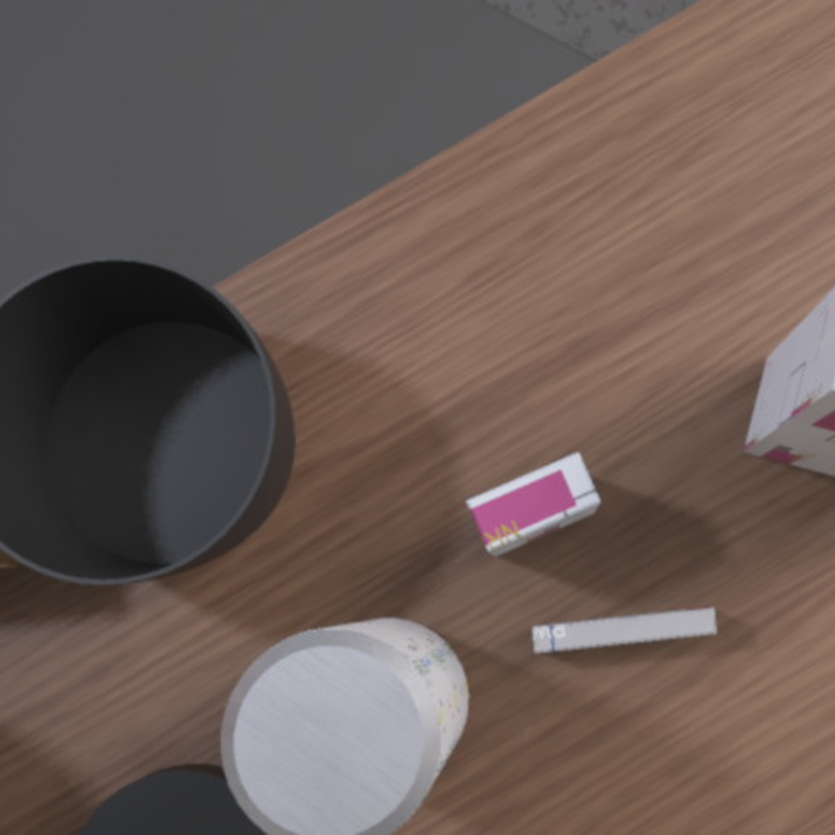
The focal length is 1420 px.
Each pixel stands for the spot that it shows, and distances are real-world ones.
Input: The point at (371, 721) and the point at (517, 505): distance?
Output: 3.8 in
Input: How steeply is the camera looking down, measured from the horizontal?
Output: 81°
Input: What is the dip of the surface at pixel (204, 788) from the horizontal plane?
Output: 0°
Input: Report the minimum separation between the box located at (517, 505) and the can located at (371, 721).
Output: 1.3 in
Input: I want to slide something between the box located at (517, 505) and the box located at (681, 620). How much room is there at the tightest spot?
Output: 1.0 in
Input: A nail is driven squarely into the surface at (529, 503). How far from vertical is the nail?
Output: 0°
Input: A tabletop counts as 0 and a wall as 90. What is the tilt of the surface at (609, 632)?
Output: 0°
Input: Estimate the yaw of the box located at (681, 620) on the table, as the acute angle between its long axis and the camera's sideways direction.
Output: 5°
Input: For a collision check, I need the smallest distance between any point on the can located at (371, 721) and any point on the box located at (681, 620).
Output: 1.0 in
